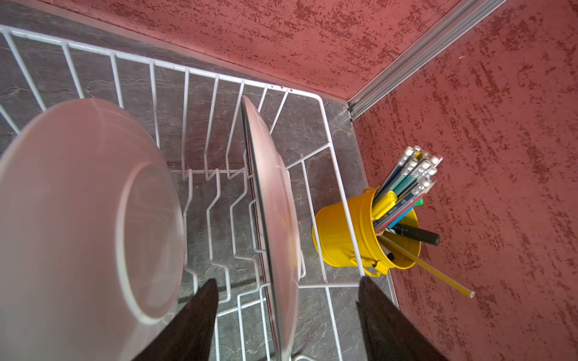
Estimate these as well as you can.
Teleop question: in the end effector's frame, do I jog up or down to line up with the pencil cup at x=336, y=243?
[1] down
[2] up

[1]

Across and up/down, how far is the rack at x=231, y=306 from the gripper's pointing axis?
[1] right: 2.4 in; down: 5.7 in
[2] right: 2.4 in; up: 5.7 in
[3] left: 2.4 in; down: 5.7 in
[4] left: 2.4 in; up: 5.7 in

[3]

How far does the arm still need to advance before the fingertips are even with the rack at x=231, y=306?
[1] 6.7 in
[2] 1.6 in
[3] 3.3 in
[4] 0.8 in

[3]

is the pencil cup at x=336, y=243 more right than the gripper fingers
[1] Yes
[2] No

[1]

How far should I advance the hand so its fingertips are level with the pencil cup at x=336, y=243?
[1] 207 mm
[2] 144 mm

[2]

